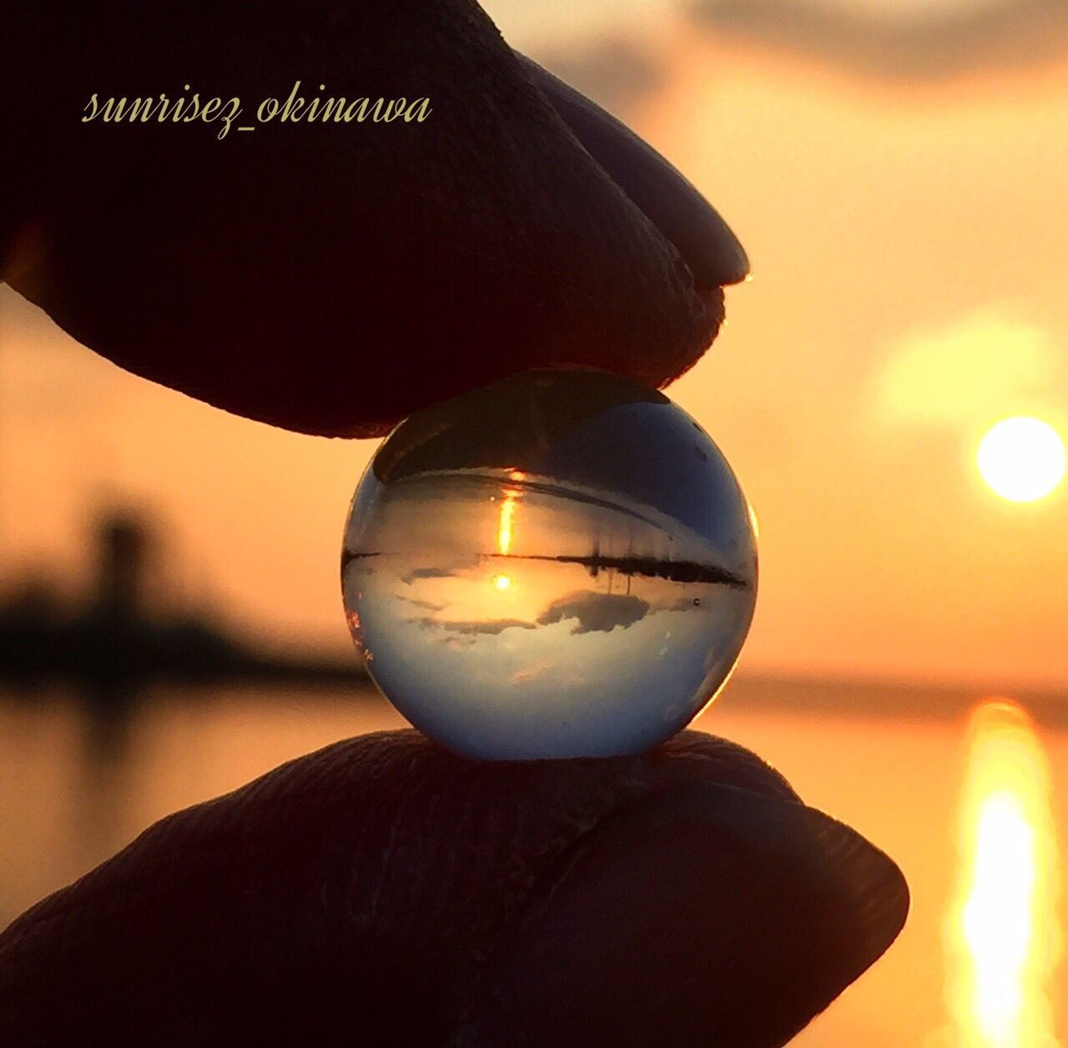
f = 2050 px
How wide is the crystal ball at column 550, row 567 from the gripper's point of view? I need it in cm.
1.6 cm

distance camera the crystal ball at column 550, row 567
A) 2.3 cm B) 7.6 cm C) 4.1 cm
B

